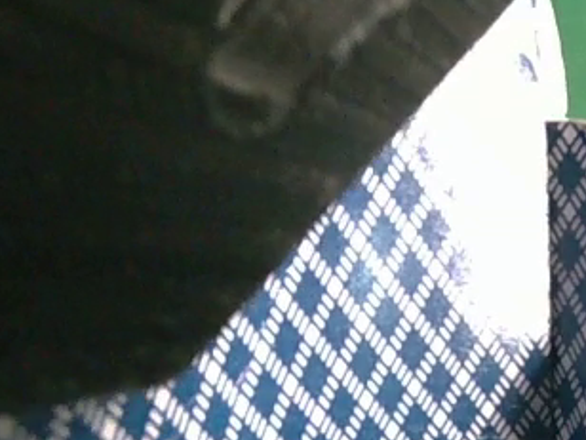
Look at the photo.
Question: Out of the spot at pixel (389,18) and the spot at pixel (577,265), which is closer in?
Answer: The spot at pixel (389,18).

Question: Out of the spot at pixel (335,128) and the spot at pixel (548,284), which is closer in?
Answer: The spot at pixel (335,128).

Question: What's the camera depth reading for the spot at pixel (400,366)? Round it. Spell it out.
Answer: Six centimetres.

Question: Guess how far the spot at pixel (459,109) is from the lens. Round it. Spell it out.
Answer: Six centimetres.

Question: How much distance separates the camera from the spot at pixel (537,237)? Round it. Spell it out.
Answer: Six centimetres.

